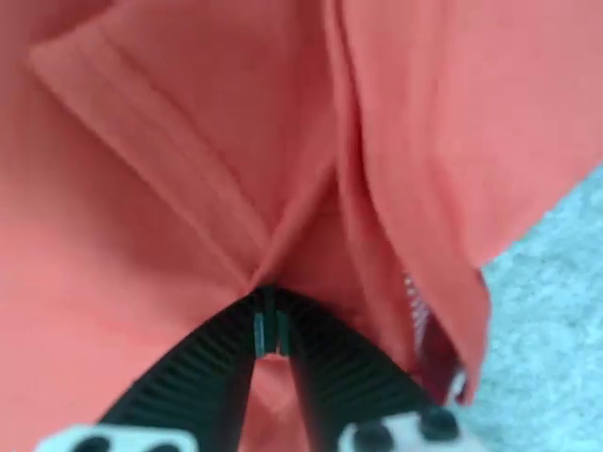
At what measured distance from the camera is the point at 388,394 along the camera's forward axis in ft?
0.286

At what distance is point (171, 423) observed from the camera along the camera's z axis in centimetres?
8.1

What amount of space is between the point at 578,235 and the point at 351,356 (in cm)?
8.2

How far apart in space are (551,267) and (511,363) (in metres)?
0.042

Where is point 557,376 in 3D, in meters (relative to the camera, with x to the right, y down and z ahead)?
(0.097, 0.056, 0.160)

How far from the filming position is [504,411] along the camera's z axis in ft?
0.552

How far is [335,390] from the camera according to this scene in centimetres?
9.0

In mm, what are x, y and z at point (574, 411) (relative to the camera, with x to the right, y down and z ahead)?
(111, 74, 171)

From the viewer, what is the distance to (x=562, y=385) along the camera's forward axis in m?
0.163

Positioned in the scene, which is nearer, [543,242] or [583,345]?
[543,242]

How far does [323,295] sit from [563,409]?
12.0cm

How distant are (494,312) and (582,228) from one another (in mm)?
37

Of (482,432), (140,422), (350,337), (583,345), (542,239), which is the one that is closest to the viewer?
(140,422)

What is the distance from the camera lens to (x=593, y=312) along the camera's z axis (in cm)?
14.5

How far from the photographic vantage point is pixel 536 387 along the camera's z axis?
6.38 inches

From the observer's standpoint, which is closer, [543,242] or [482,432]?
[543,242]

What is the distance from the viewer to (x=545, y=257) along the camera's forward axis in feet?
0.432

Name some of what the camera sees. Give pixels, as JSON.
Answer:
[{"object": "red shirt", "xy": [142, 188]}]
